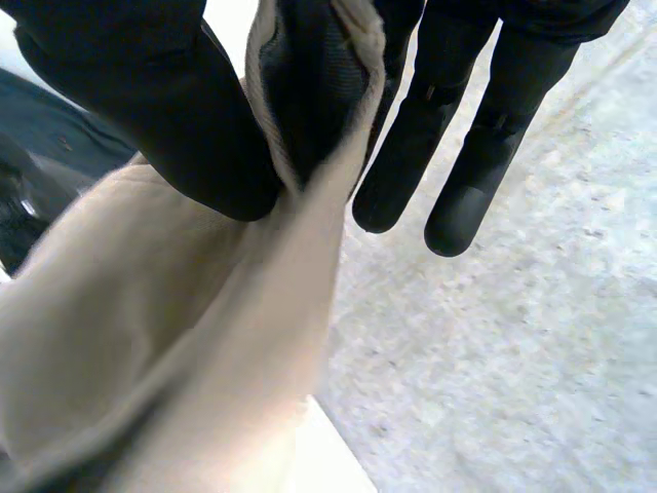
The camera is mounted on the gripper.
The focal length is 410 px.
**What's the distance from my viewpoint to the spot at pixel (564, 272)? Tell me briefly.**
I'd estimate 26.2 inches.

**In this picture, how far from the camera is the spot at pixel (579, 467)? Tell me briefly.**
It's 24.2 inches away.

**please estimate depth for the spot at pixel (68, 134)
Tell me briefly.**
Maybe 27.2 inches.

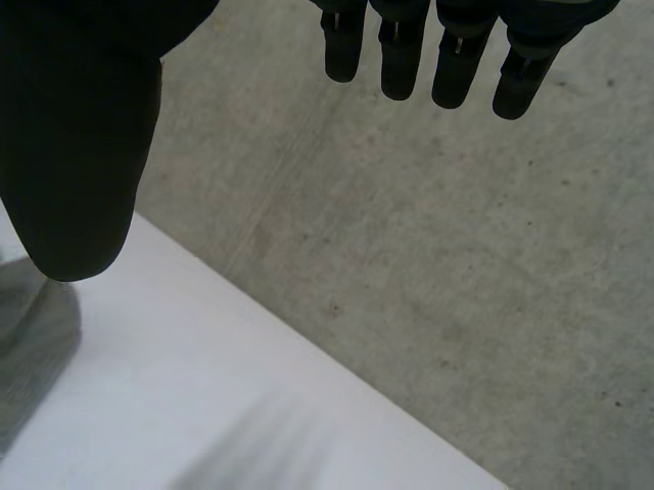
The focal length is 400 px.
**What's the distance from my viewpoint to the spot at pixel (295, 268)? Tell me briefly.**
I'd estimate 28.5 inches.

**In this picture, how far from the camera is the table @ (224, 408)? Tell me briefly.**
It's 17.1 inches away.

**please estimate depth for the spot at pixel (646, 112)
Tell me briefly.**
Maybe 22.3 inches.

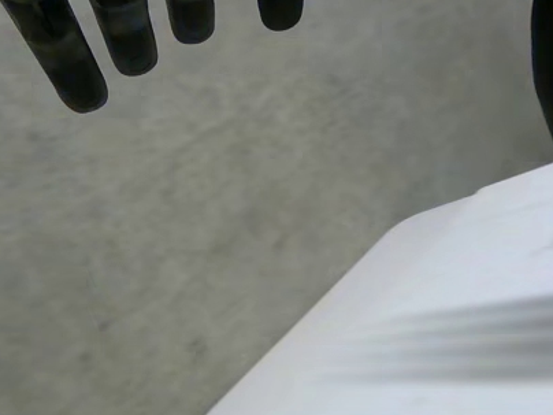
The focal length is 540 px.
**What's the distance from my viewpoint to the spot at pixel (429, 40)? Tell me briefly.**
I'd estimate 45.5 inches.

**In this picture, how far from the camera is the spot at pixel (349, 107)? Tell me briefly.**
It's 38.2 inches away.

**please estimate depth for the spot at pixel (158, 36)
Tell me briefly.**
Maybe 31.1 inches.

